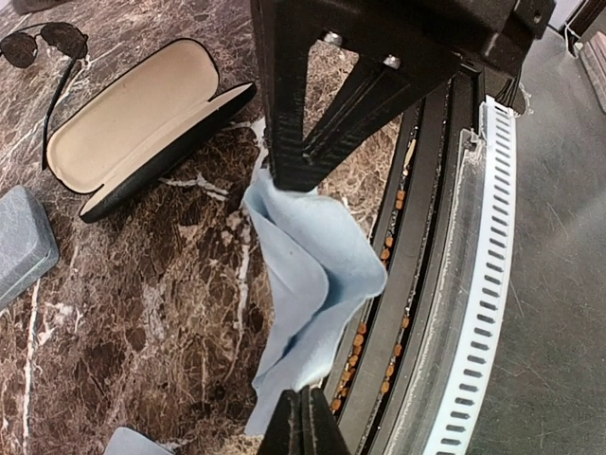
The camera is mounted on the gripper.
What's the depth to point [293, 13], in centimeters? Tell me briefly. Relative to the camera, point [293, 13] sits at a depth of 7.0 cm.
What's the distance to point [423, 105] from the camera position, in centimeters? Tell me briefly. The camera is separated from point [423, 105] by 28.3 cm.
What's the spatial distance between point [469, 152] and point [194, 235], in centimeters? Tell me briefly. Taking depth into account, point [469, 152] and point [194, 235] are 24.6 cm apart.
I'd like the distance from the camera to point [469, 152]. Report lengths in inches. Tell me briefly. From the lens, point [469, 152] is about 10.4 in away.
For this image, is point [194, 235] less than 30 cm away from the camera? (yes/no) yes
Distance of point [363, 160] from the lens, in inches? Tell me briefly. Along the camera's viewing axis, point [363, 160] is 10.0 in out.
